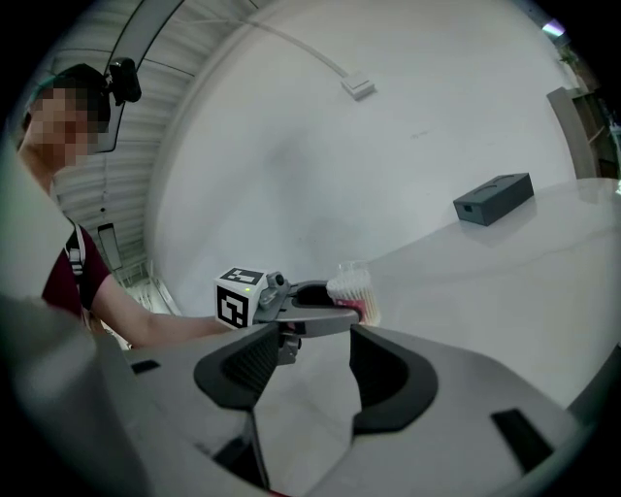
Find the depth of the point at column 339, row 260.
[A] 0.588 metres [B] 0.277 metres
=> A
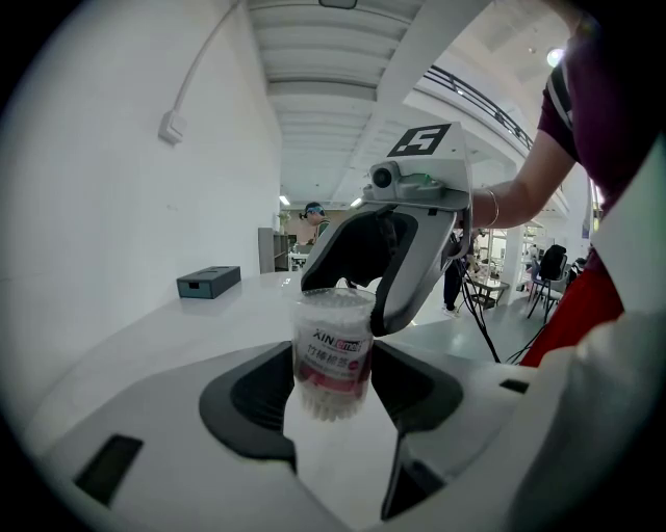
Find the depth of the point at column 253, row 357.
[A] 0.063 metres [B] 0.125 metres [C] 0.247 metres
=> A
